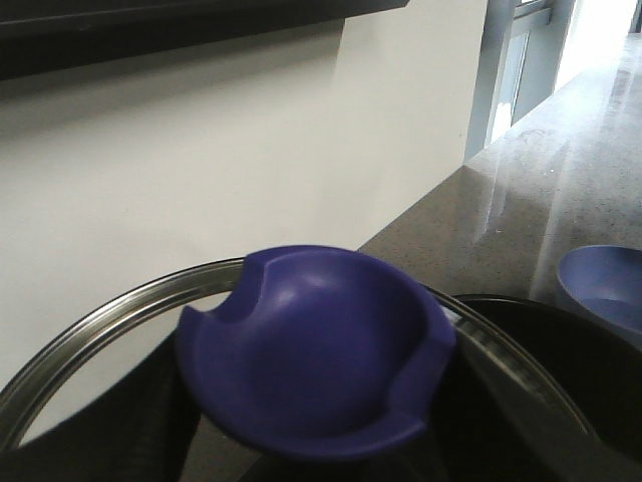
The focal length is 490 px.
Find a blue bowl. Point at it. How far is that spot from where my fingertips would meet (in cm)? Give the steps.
Where the fingertips would meet: at (319, 361), depth ≈ 11.6 cm
Blue bowl: at (319, 360), depth ≈ 10.9 cm
Ahead = object depth - fingertip depth = 10.9 - 11.6 = -0.7 cm
Right of the fingertips ≈ 0.0 cm
Down from the fingertips ≈ -0.2 cm
Total distance = √(ahead² + right² + down²) = √((-0.7)² + 0.0² + (-0.2)²) = 0.7 cm
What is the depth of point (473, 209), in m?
0.739
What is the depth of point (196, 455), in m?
0.389
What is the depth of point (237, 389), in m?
0.099
